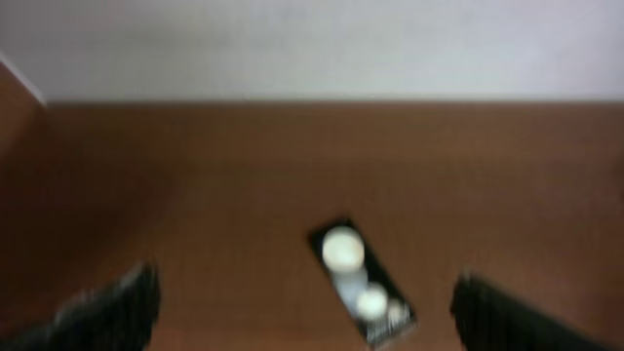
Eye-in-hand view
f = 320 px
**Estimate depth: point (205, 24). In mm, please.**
505

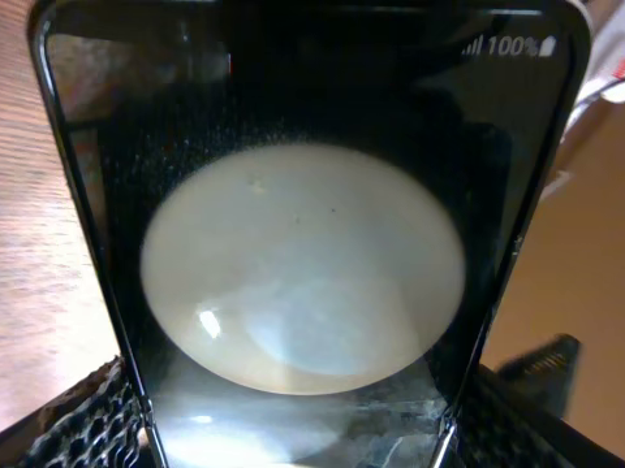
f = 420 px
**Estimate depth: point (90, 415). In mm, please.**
70

